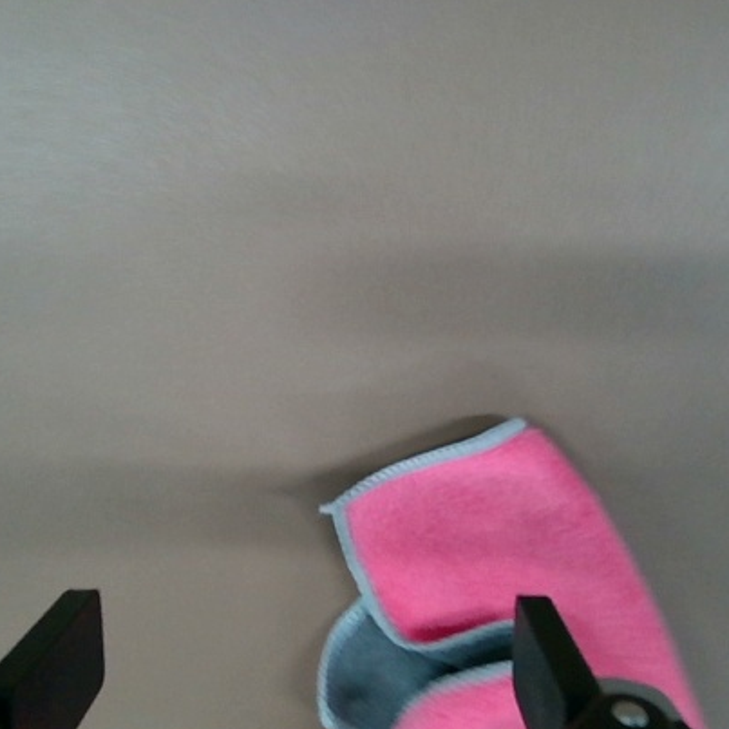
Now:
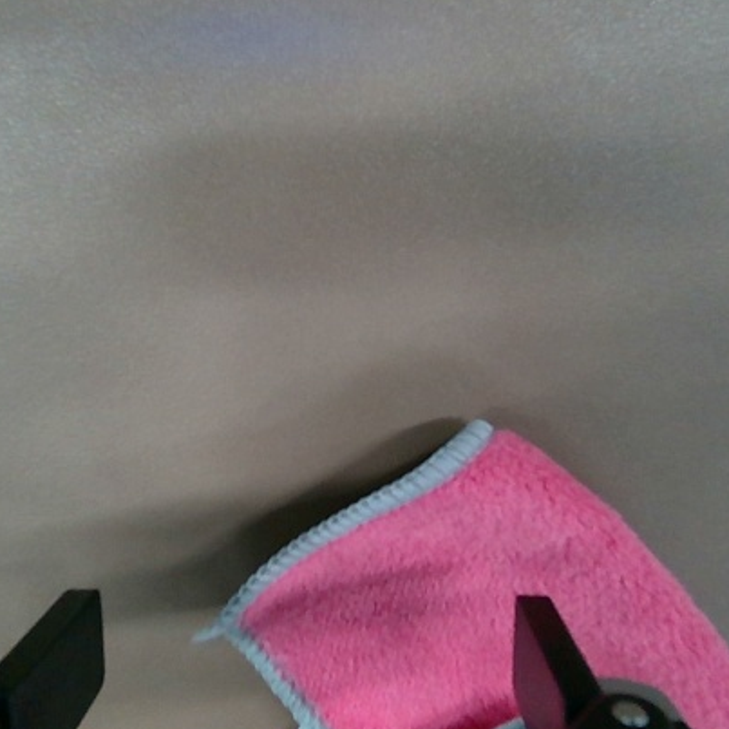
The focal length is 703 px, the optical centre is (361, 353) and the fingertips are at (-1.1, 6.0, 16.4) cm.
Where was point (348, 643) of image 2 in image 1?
[405, 547]
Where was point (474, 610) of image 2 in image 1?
[489, 545]
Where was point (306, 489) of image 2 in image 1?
[401, 437]
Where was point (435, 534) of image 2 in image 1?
[476, 484]
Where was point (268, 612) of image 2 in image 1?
[362, 510]
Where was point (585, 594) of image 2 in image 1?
[565, 545]
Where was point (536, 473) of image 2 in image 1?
[549, 456]
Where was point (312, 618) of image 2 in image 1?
[387, 523]
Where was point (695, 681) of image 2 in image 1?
[627, 617]
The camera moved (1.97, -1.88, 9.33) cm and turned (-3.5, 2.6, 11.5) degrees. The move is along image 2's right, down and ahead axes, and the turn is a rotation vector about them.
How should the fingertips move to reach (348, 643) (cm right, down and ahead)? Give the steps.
Same point in image 1: (405, 547)
Lens distortion: small
Corrected for the turn = (405, 547) rotated by (3.5, -2.6, -11.5) degrees = (406, 492)
Disparity in y = 492 - 643 = -151 px
Pixels from centre = 492 - 353 = 139 px
Depth = (focal length * move down - pixels from centre * move ahead) / disparity = (703 * (-1.88) - 139 * 9.33) / (-151) = (-1321.64 - 1296.87) / (-151) = -2618.51 / (-151) = 17.3 cm
Right of the camera = (x - centre x) * depth / focal length = (348 - 361) * 17.3 / 703 = -0.3 cm
Down from the camera = (y - centre y) * depth / focal length = (643 - 353) * 17.3 / 703 = 7.1 cm
From the fingertips = (right, down, depth) - fingertips = (-0.3, 7.1, 17.3) - (-1.1, 6.0, 16.4) = (0.8, 1.1, 0.9) cm
Between the fingers? maybe
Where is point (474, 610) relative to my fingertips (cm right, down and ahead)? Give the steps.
Same point in image 1: (489, 545)
Lens distortion: small
Corrected for the turn = (489, 545) rotated by (3.5, -2.6, -11.5) degrees = (486, 473)
Disparity in y = 473 - 610 = -137 px
Pixels from centre = 473 - 353 = 120 px
Depth = (focal length * move down - pixels from centre * move ahead) / disparity = (703 * (-1.88) - 120 * 9.33) / (-137) = (-1321.64 - 1119.6) / (-137) = -2441.24 / (-137) = 17.8 cm
Right of the camera = (x - centre x) * depth / focal length = (474 - 361) * 17.8 / 703 = 2.9 cm
Down from the camera = (y - centre y) * depth / focal length = (610 - 353) * 17.8 / 703 = 6.5 cm
From the fingertips = (right, down, depth) - fingertips = (2.9, 6.5, 17.8) - (-1.1, 6.0, 16.4) = (4.0, 0.5, 1.4) cm
Between the fingers? maybe
